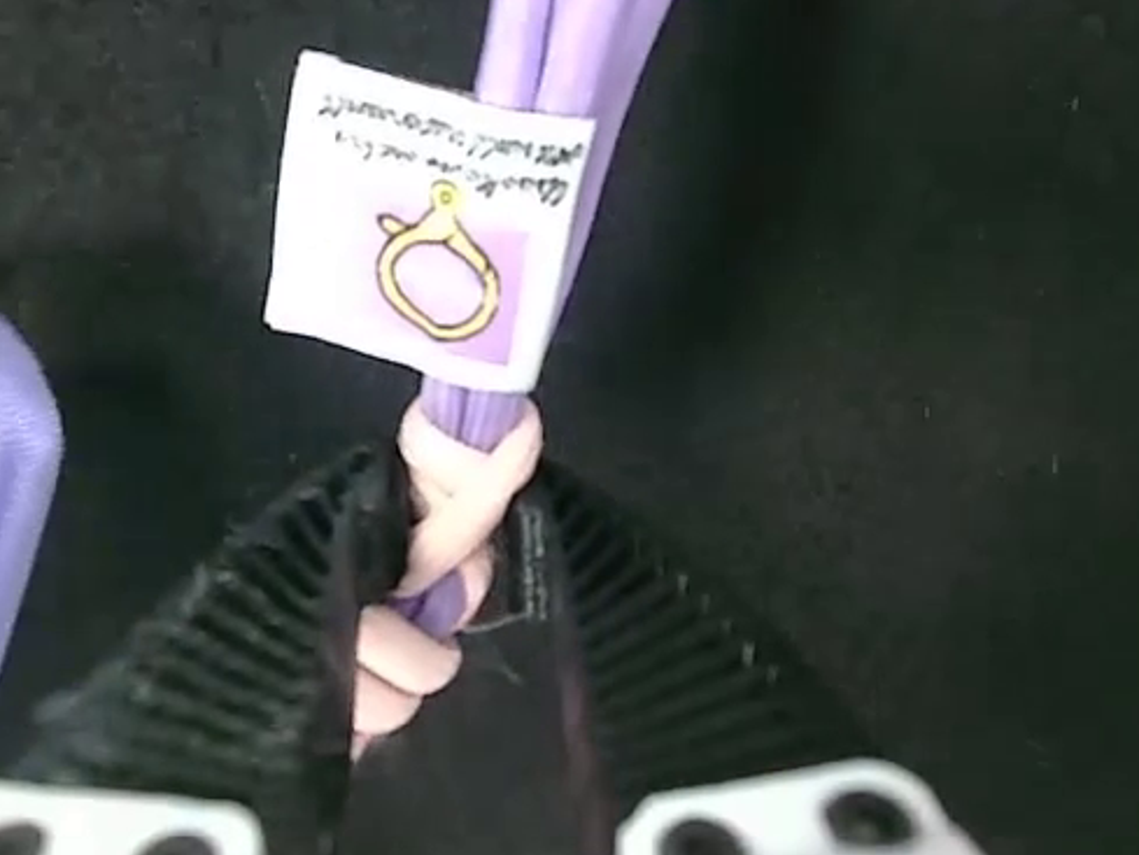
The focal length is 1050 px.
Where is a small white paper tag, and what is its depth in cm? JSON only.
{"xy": [425, 199], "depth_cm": 10.4}
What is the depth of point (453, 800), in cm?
20.3
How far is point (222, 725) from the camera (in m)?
0.089
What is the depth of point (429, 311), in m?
0.109
